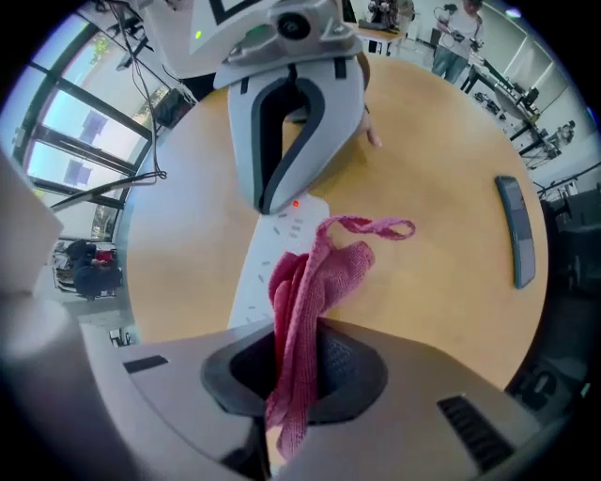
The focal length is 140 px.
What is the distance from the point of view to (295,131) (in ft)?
0.465

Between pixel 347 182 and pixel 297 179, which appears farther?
pixel 347 182

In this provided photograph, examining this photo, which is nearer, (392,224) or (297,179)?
(297,179)

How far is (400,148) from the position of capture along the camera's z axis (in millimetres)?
117

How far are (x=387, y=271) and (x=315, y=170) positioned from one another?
102 millimetres

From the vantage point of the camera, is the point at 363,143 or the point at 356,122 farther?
the point at 363,143

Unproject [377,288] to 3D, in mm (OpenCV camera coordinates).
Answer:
(68, 37, 111)

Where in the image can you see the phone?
[516, 230]

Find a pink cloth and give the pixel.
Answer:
[315,272]

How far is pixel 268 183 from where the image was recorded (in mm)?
81

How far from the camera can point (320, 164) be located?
0.222ft

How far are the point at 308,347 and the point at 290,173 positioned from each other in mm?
107

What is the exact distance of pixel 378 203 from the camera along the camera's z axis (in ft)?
0.385

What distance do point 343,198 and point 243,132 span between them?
96mm

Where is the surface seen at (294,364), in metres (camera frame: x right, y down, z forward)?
(-0.003, 0.078, 0.077)

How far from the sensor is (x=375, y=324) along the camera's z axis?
0.355 ft

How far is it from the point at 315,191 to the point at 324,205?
0.017m

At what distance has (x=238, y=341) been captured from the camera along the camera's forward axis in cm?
6.1

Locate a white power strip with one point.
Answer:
(255, 272)

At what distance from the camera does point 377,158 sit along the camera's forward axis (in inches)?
4.78
